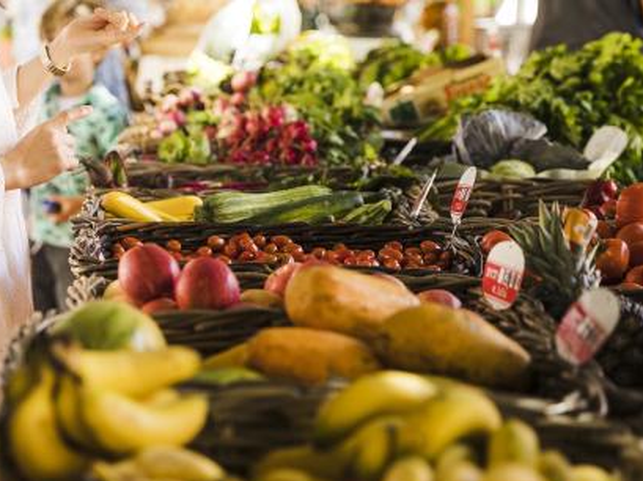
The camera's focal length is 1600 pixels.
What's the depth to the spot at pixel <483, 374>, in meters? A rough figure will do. about 1.57 m
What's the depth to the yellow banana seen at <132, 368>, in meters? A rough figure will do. about 1.43 m
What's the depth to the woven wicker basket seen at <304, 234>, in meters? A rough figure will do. about 2.31 m
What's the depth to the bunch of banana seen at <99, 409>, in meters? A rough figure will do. about 1.34 m
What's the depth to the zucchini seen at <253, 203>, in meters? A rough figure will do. about 2.42 m
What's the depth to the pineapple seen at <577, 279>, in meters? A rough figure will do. about 1.83 m
